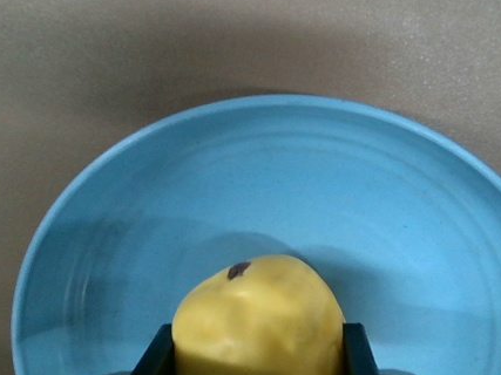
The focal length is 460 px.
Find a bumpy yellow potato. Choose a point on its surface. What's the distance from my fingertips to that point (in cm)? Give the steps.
Where the fingertips would meet: at (262, 346), depth ≈ 16.4 cm
Bumpy yellow potato: at (257, 332), depth ≈ 12.9 cm
Ahead = object depth − fingertip depth = 12.9 − 16.4 = -3.5 cm
Right of the fingertips ≈ 0.1 cm
Down from the fingertips ≈ -1.7 cm
Straight-line distance = √(ahead² + right² + down²) = √((-3.5)² + 0.1² + (-1.7)²) = 3.9 cm
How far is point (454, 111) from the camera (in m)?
0.153
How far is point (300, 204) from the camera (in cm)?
15.8
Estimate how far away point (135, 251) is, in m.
0.165
